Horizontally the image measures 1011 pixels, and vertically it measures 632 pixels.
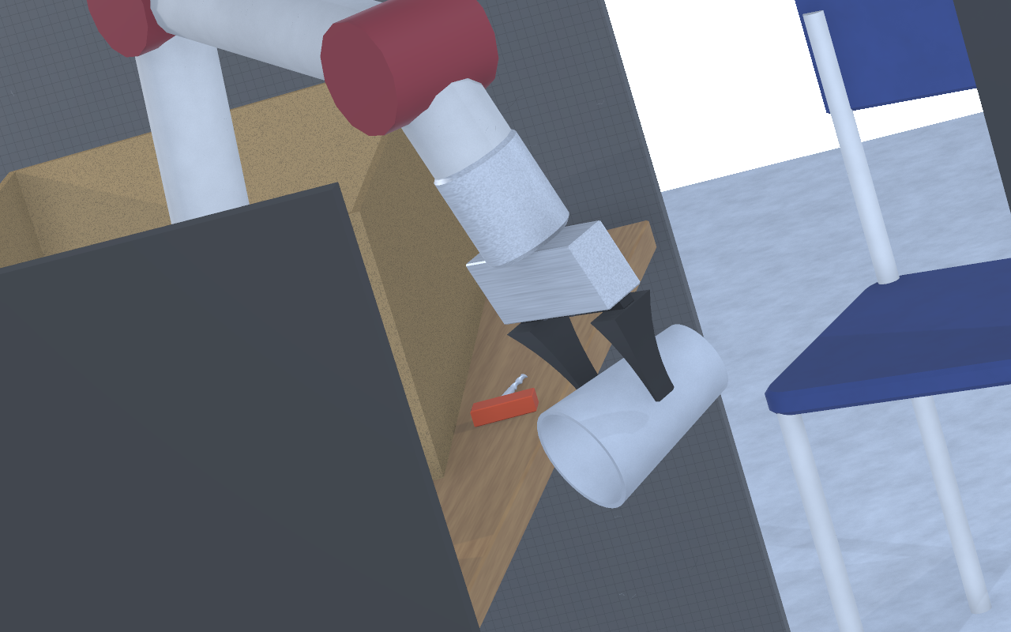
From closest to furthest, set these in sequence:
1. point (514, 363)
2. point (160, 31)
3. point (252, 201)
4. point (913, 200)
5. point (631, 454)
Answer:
1. point (631, 454)
2. point (160, 31)
3. point (514, 363)
4. point (252, 201)
5. point (913, 200)

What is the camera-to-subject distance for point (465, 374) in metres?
3.128

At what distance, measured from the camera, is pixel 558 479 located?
360.7 cm

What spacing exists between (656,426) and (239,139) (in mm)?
1229

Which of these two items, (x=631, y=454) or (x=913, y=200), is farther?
(x=913, y=200)

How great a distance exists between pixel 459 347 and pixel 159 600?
2.066ft

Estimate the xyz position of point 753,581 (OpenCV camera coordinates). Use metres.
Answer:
(0.240, 0.258, 3.605)

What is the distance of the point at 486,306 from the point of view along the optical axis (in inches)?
131.81

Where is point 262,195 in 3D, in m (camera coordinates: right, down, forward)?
(-0.224, -0.111, 3.429)

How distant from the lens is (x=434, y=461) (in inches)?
112.78

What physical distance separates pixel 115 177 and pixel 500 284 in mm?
1200

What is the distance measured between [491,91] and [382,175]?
544 mm

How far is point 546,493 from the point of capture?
3.613 metres

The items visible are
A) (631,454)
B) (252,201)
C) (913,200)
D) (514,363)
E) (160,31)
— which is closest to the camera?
(631,454)

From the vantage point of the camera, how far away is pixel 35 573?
2.573m

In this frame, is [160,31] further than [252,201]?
No

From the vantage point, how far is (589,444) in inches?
90.76

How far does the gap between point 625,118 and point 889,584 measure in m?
1.680

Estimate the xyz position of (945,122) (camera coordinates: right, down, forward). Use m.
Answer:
(0.891, -0.392, 7.515)

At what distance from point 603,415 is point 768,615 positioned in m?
1.403

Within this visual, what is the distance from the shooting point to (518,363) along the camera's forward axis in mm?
3129

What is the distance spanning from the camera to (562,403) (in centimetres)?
225.9

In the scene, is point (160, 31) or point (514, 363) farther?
point (514, 363)
